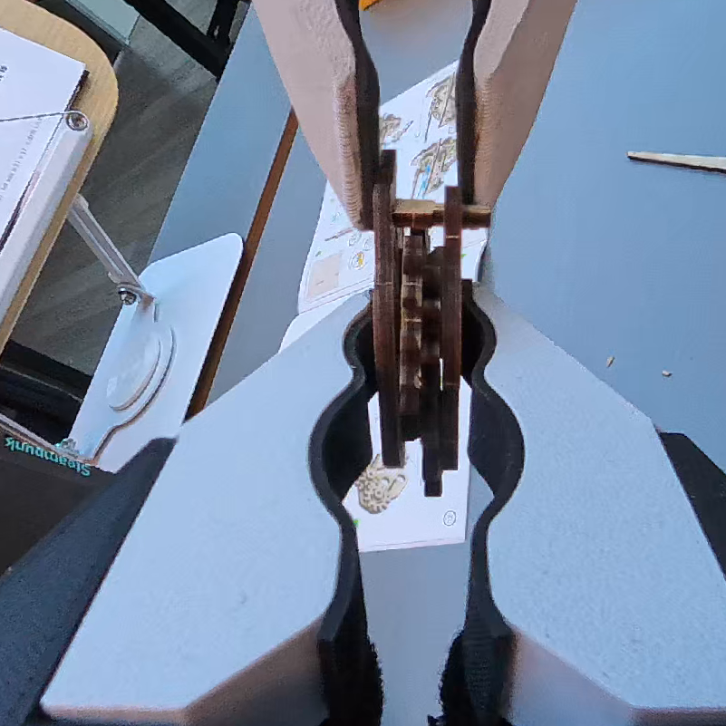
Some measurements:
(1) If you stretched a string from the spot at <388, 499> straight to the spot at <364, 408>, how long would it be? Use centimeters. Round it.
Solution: 23 cm.
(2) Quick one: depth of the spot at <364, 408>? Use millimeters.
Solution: 107 mm.
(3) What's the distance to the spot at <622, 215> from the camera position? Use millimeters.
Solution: 308 mm.
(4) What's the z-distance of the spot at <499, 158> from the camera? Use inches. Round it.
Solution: 5 in.
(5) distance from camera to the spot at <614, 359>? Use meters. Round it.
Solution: 0.28 m.
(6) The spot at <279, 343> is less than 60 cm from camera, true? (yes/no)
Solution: Yes.
